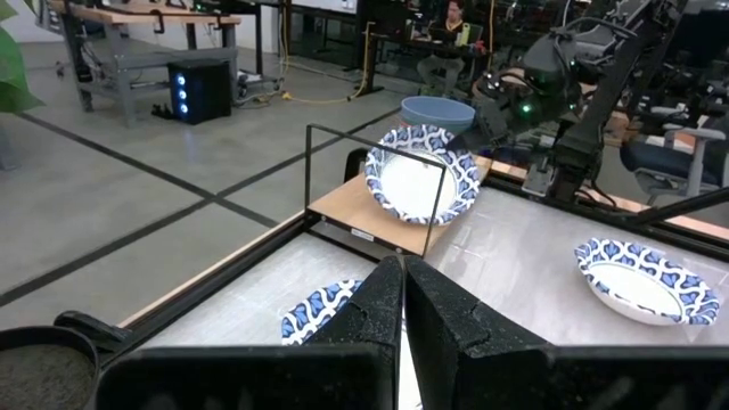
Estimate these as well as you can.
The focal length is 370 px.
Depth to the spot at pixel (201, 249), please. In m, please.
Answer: approx. 1.75 m
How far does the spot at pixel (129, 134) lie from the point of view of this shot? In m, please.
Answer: approx. 2.77 m
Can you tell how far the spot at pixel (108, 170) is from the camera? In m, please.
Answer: approx. 2.30 m
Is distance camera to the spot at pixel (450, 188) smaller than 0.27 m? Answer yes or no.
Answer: no
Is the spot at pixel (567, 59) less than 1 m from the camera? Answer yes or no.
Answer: yes
